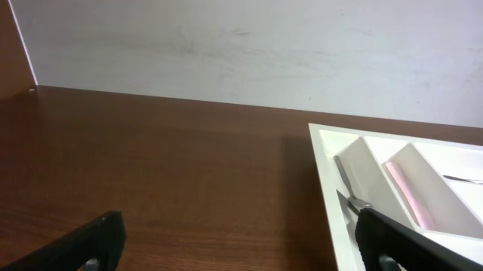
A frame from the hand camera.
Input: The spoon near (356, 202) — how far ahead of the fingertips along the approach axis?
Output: about 7.8 in
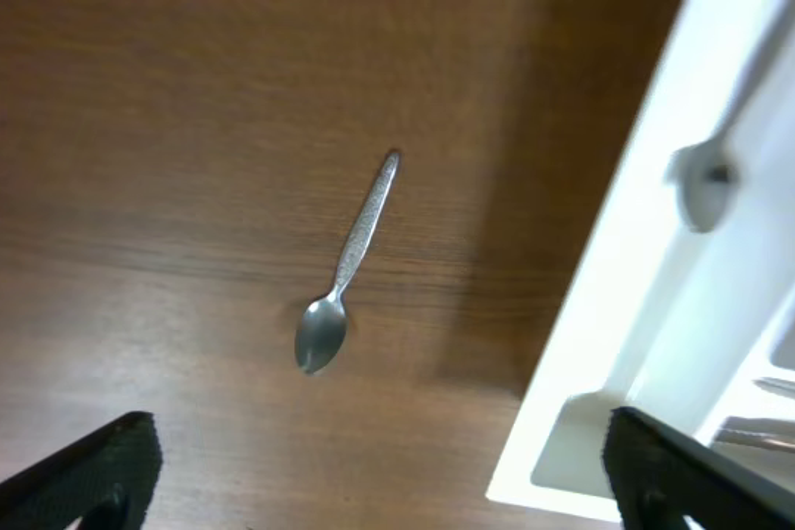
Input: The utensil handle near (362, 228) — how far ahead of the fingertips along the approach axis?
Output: about 6.6 in
